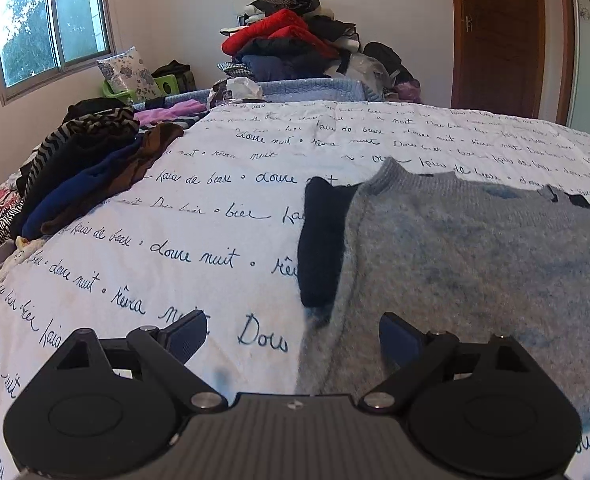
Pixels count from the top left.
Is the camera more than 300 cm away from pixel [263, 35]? No.
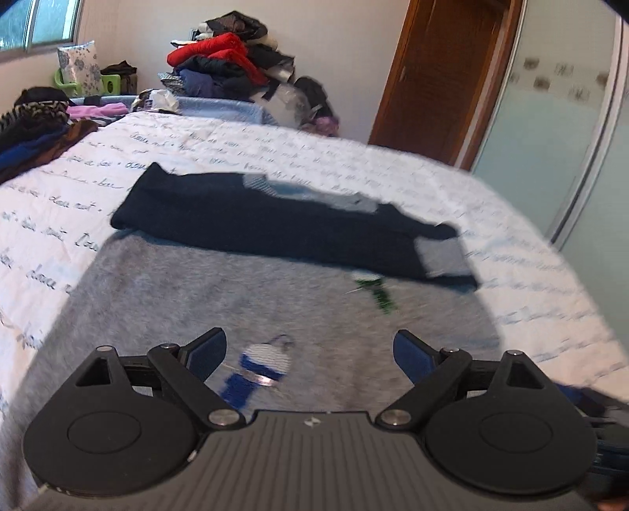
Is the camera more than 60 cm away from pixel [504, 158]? Yes.
